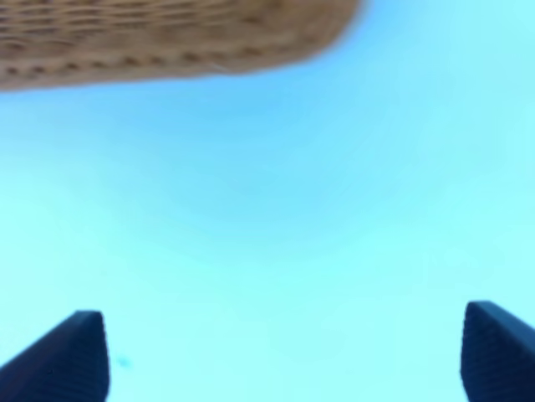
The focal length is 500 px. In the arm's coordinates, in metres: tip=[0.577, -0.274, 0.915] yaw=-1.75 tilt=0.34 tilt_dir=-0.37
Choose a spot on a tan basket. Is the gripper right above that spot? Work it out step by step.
Tan basket: at (56, 42)
Going straight down, the gripper lands at: (252, 236)
Offset right in the picture ~ -0.107 m
Offset up in the picture ~ 0.109 m
Picture right, in the arm's axes = (cos(yaw), sin(yaw)) = (cos(-1.75), sin(-1.75)) = (-0.178, -0.984)
Picture up, in the arm's axes = (-sin(yaw), cos(yaw)) = (0.984, -0.178)
Move = offset right * picture right + offset up * picture up = -0.107 * (-0.178, -0.984) + 0.109 * (0.984, -0.178) = (0.126, 0.086) m
Goal = tip + move = (0.577, -0.274) + (0.126, 0.086) = (0.703, -0.188) m
Length of the move = sqrt(0.126**2 + 0.086**2) = 0.153 m
Lined up (within 0.02 m)? 0.153 >= 0.02, so no
